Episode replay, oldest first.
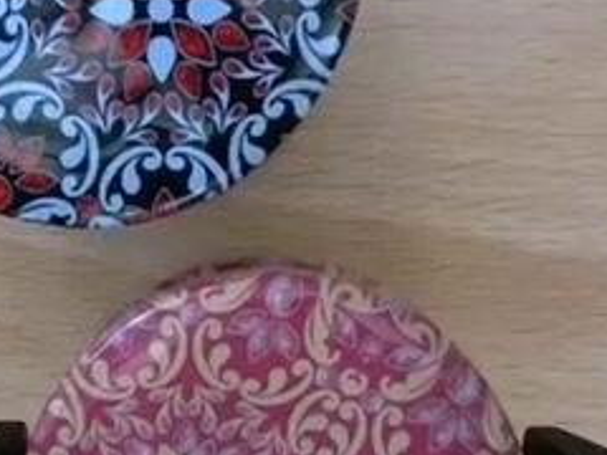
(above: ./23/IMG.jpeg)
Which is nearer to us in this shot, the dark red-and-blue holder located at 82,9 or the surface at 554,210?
The dark red-and-blue holder located at 82,9.
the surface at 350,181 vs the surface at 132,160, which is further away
The surface at 350,181.
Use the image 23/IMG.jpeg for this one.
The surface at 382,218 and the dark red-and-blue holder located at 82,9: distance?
About 2.5 inches.
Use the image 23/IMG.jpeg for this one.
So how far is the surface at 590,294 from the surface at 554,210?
About 0.6 inches.
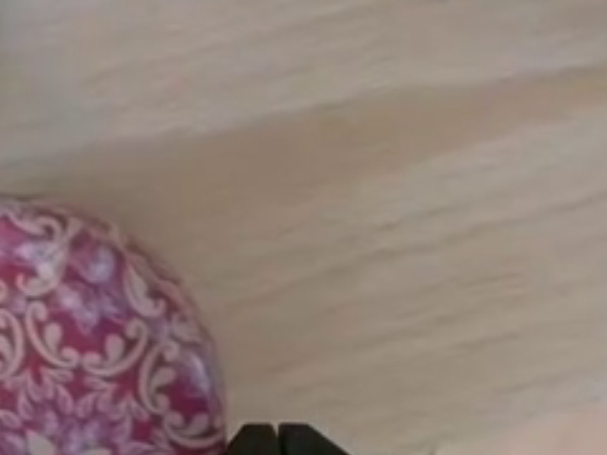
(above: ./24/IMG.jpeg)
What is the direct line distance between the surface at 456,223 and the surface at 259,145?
About 1.4 inches.
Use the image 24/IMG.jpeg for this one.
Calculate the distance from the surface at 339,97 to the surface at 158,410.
About 2.5 inches.
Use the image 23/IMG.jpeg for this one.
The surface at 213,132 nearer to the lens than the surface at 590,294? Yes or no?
Yes.
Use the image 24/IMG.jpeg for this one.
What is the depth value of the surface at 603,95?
About 5.7 inches.
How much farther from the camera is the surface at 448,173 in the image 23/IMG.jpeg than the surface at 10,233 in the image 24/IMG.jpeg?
1.7 inches.
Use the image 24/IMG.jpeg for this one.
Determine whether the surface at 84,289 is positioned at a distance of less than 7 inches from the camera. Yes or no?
Yes.
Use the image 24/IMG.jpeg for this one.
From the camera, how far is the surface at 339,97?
About 5.4 inches.
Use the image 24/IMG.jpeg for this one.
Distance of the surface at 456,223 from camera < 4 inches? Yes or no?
No.
